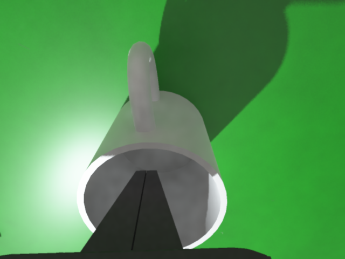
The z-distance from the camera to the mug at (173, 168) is 18.8 centimeters.
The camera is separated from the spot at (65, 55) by 15.3 centimeters.
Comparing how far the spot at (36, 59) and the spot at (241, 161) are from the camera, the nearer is the spot at (36, 59).
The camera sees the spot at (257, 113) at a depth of 17.1 centimeters.
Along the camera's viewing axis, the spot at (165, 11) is 14.2 centimeters out.
